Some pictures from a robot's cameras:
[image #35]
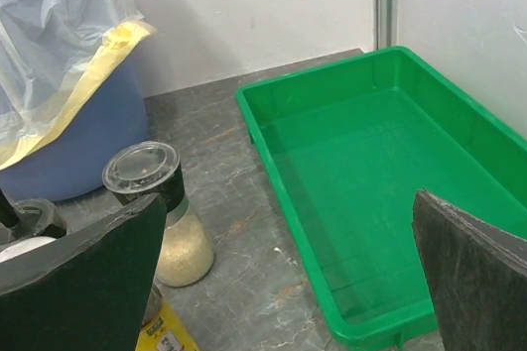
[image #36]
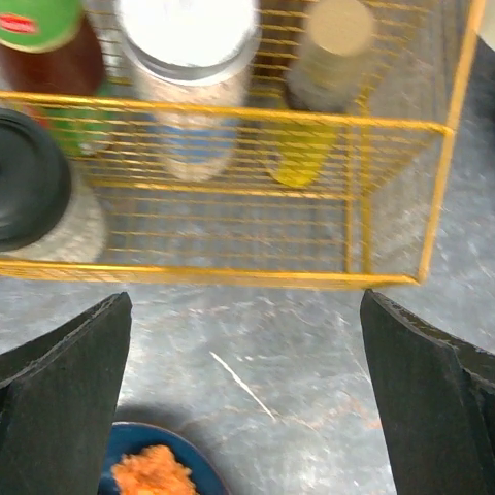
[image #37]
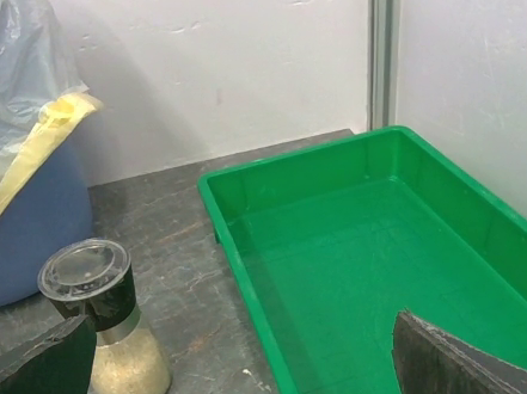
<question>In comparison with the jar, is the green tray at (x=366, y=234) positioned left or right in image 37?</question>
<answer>right</answer>
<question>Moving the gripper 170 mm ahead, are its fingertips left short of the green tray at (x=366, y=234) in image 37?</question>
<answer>yes</answer>
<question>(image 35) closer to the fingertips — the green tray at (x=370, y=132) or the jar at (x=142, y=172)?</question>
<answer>the jar</answer>
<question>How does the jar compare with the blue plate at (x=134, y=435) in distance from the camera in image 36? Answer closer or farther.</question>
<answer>closer</answer>
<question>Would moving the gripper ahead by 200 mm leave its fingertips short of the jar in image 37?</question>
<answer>no</answer>
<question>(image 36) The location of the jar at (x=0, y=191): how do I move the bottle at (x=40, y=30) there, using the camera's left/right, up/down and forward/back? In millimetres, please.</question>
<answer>22 mm left / 65 mm down / 9 mm forward</answer>
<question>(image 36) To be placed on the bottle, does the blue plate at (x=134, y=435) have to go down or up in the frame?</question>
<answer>up</answer>
